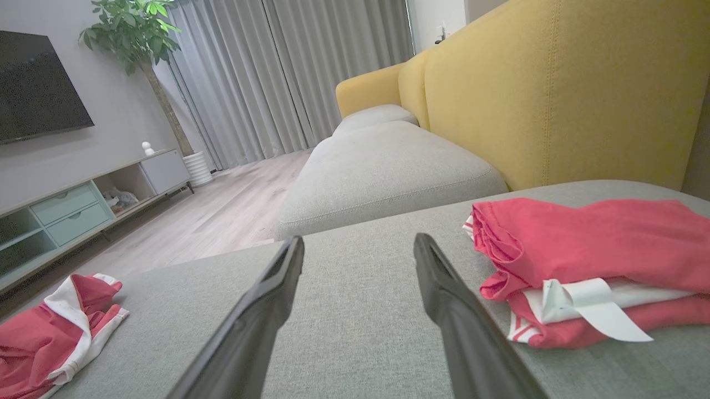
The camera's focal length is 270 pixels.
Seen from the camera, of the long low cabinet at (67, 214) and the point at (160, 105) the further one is the point at (160, 105).
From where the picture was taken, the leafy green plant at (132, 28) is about 2.42 meters away.
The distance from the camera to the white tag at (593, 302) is 0.18 meters.
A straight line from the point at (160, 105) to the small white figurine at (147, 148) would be 0.58 meters long.
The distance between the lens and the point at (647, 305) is 0.18 meters.
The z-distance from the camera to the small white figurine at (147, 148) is 2.60 meters.
